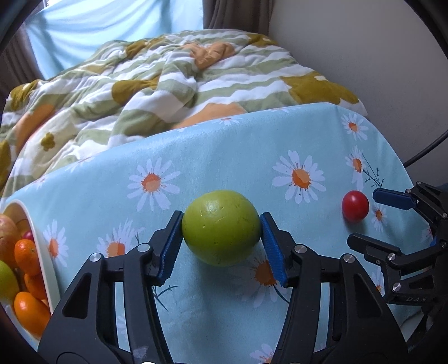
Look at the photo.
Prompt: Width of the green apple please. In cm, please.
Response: 4.9

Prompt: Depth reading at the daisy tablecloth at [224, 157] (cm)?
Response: 17.0

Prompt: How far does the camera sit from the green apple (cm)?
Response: 9.2

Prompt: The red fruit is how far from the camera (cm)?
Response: 12.7

